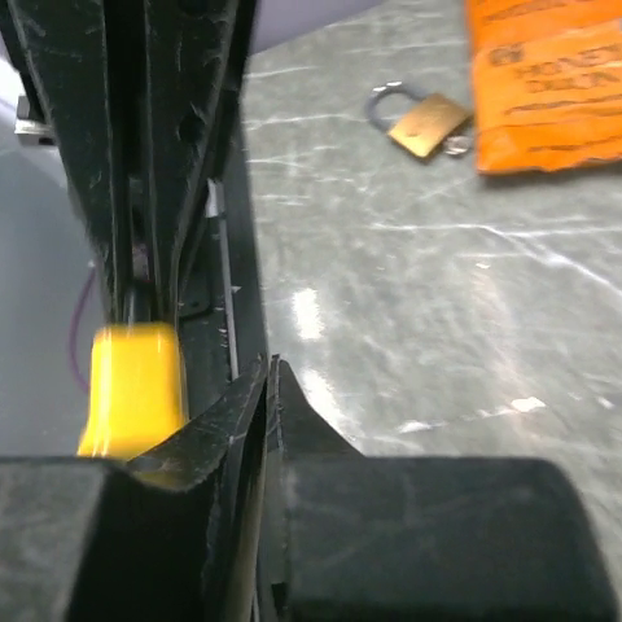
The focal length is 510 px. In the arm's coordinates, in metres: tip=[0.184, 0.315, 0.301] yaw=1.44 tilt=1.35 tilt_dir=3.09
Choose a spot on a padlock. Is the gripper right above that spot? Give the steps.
Padlock: at (428, 126)
Going straight down, the gripper lands at: (402, 488)
Offset right in the picture ≈ 0.060 m
Offset up in the picture ≈ 0.336 m
Picture right, in the arm's axes = (cos(yaw), sin(yaw)) = (cos(1.44), sin(1.44)) = (0.130, 0.991)
Picture up, in the arm's axes = (-sin(yaw), cos(yaw)) = (-0.991, 0.130)
Move = offset right × picture right + offset up × picture up = 0.060 × (0.130, 0.991) + 0.336 × (-0.991, 0.130) = (-0.325, 0.103) m
Target = tip + move = (0.184, 0.315) + (-0.325, 0.103) = (-0.141, 0.418) m
Length of the move = √((-0.325)² + 0.103²) = 0.341 m
Lined up (within 0.02 m)? 0.341 ≥ 0.02, so no
